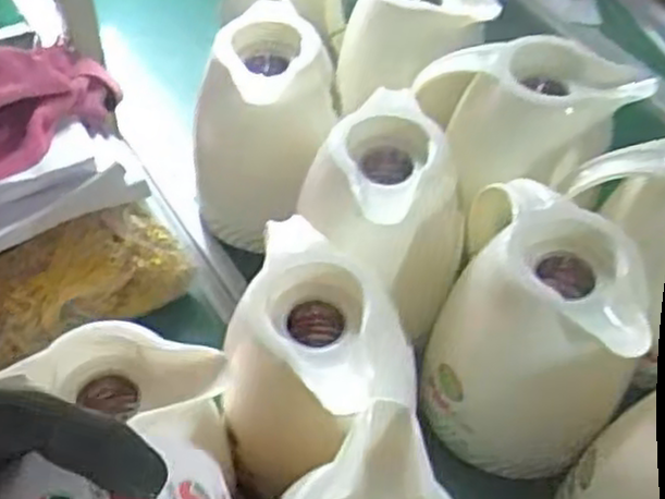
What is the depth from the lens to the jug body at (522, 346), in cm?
60.2
